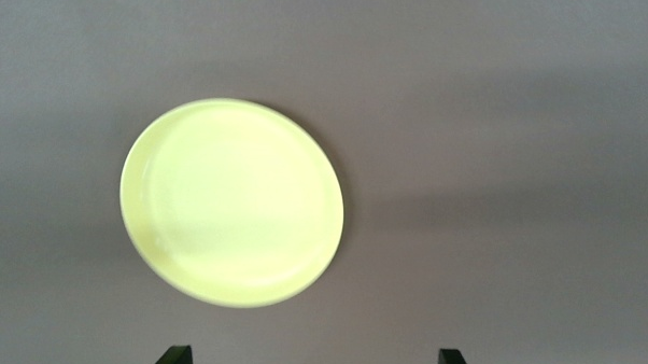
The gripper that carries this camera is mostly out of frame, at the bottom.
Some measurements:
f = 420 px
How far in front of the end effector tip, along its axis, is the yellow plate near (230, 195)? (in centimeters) ~20.1 cm
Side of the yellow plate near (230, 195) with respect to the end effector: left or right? left
